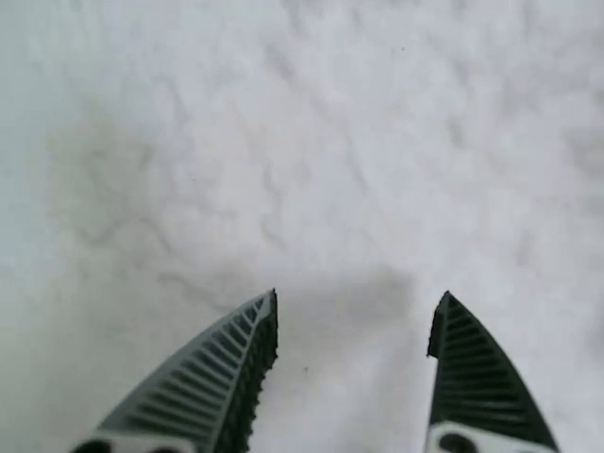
Find the depth of the spot at (43, 340). No need to be exact. About 16 cm
What's the depth to the spot at (106, 353)? No need to be exact. About 15 cm
For the log: distance between the spot at (457, 96) and the spot at (408, 154)? No need to be exact. About 2 cm
From where the camera sits, does the spot at (478, 239) lie nearer than the spot at (493, 388)? No
Now find how far the spot at (43, 340) is from the spot at (478, 239). No need to be exact. About 15 cm
Looking at this photo, what's the depth of the spot at (408, 154)? No need to be exact. About 12 cm
How far does the camera sit from the spot at (235, 135)? No need to be exact. About 13 cm
the spot at (457, 96) further than 7 cm from cam Yes
